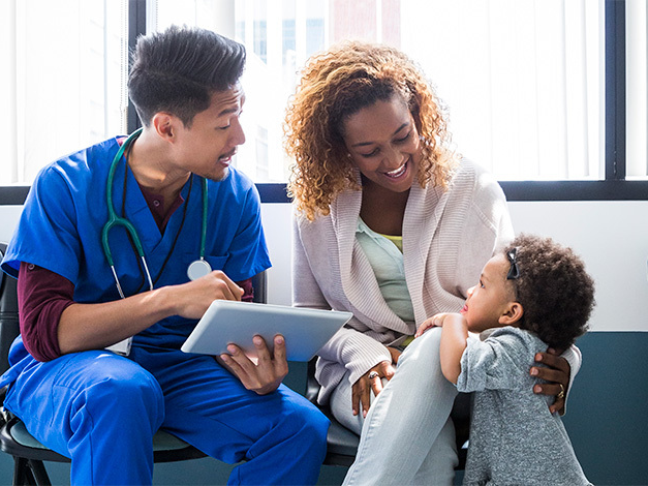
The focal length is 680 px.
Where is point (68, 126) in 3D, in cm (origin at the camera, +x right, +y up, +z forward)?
(-82, 38, 219)

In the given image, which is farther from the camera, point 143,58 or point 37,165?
point 37,165

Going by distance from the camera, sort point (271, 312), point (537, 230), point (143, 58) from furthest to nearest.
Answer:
point (537, 230)
point (143, 58)
point (271, 312)

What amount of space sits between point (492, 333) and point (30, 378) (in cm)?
90

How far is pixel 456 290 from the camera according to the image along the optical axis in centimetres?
157

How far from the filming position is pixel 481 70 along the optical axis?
2.05 m

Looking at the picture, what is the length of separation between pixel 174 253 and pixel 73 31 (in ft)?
3.60

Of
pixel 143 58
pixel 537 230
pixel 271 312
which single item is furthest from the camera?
pixel 537 230

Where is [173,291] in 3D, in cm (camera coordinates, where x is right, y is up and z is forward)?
(-28, -9, 127)

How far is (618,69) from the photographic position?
6.62 feet

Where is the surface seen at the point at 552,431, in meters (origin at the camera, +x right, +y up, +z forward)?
(0.42, -0.34, 1.24)

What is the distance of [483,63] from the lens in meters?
2.05

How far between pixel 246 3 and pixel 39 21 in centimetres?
67

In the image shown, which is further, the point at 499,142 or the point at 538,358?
the point at 499,142

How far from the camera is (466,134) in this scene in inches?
82.0

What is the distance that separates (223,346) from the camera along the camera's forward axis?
1282mm

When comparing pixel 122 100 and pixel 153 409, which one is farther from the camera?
pixel 122 100

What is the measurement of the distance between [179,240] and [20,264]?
1.06 feet

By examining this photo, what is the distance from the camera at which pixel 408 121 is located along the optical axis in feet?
4.87

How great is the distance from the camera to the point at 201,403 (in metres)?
1.35

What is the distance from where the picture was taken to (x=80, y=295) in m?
1.43

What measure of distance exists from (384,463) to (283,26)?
142 centimetres

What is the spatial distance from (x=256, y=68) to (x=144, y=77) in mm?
744
